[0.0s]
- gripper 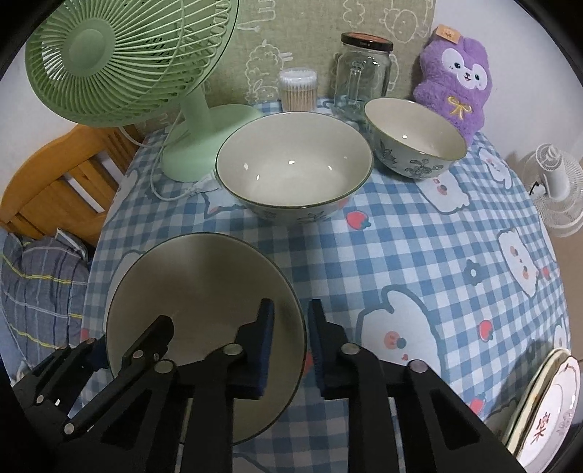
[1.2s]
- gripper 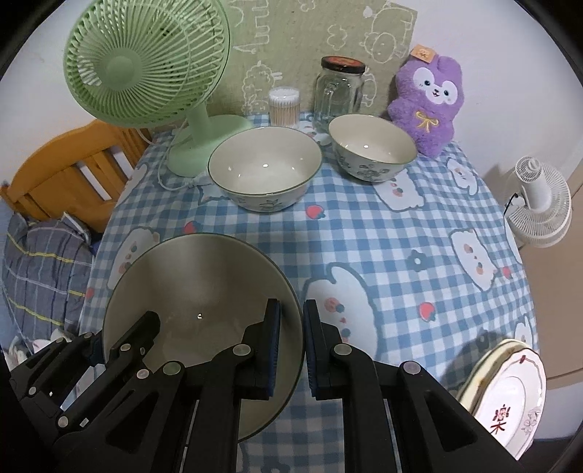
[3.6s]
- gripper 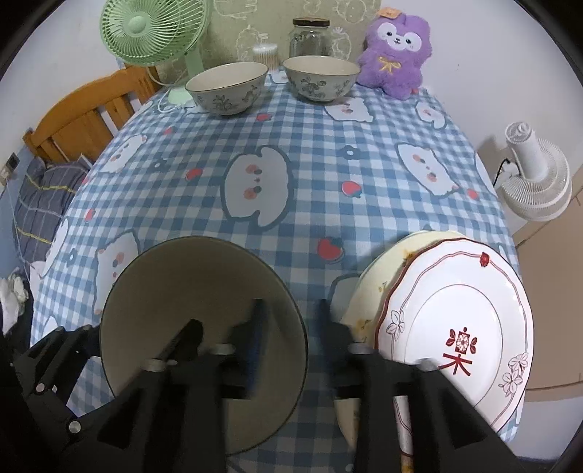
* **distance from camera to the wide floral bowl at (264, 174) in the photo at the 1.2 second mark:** 27 centimetres
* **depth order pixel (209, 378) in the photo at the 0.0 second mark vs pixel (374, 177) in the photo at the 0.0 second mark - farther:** pixel (374, 177) in the photo at the 0.0 second mark
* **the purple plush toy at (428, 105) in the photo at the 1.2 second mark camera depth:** 27 centimetres
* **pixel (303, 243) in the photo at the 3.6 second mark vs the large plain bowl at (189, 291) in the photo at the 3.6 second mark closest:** the large plain bowl at (189, 291) in the photo at the 3.6 second mark
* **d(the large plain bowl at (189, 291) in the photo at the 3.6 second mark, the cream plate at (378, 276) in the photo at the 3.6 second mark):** 12 centimetres
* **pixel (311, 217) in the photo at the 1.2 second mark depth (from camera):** 28 centimetres
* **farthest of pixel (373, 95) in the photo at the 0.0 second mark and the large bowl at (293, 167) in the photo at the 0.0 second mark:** pixel (373, 95) in the photo at the 0.0 second mark
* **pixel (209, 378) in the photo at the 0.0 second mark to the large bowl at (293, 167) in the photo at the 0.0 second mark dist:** 20 centimetres
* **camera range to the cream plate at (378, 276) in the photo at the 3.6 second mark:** 14 centimetres
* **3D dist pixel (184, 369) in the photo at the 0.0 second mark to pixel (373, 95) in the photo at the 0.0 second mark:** 35 centimetres
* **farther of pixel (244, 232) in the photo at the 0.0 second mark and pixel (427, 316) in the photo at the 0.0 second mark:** pixel (244, 232) in the photo at the 0.0 second mark
